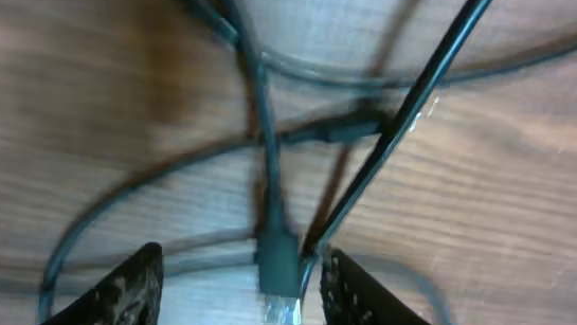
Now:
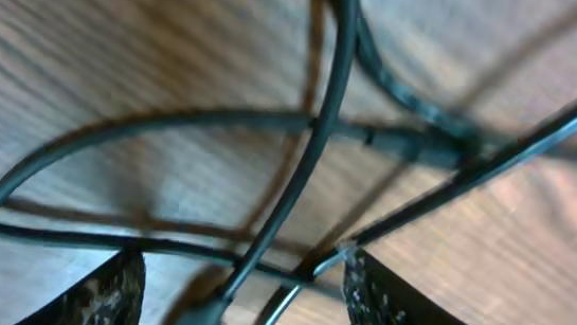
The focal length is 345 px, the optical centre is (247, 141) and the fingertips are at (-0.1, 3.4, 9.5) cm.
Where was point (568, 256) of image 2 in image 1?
[557, 175]
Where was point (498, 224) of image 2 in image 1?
[461, 173]
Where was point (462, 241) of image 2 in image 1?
[436, 197]
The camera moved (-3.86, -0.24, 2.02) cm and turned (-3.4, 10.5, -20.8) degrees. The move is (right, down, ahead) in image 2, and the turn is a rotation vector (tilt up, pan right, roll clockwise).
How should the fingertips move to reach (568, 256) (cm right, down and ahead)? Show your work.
Same point in image 1: (557, 175)
Lens distortion: small
Corrected for the turn = (557, 175) rotated by (3.4, -10.5, 20.8) degrees = (433, 235)
Shift in x = 433 - 568 = -135 px
Pixels from centre = 433 - 247 = 186 px
Depth = (focal length * move right - pixels from centre * move ahead) / shift = (345 * (-3.86) - 186 * 2.02) / (-135) = (-1331.7 - 375.72) / (-135) = -1707.42 / (-135) = 12.6 cm
Right of the camera = (x - centre x) * depth / focal length = (568 - 247) * 12.6 / 345 = 11.7 cm
Down from the camera = (y - centre y) * depth / focal length = (256 - 141) * 12.6 / 345 = 4.2 cm
Offset = (right, down, depth) - fingertips = (11.7, 4.2, 12.6) - (-0.1, 3.4, 9.5) = (11.8, 0.8, 3.1) cm
Is that point where the fingertips would close? no
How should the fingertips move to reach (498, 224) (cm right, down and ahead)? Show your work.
Same point in image 1: (461, 173)
Lens distortion: small
Corrected for the turn = (461, 173) rotated by (3.4, -10.5, 20.8) degrees = (363, 207)
Shift in x = 363 - 498 = -135 px
Pixels from centre = 363 - 247 = 116 px
Depth = (focal length * move right - pixels from centre * move ahead) / shift = (345 * (-3.86) - 116 * 2.02) / (-135) = (-1331.7 - 234.32) / (-135) = -1566.02 / (-135) = 11.6 cm
Right of the camera = (x - centre x) * depth / focal length = (498 - 247) * 11.6 / 345 = 8.4 cm
Down from the camera = (y - centre y) * depth / focal length = (224 - 141) * 11.6 / 345 = 2.8 cm
Offset = (right, down, depth) - fingertips = (8.4, 2.8, 11.6) - (-0.1, 3.4, 9.5) = (8.5, -0.6, 2.1) cm
Is that point where the fingertips would close? no
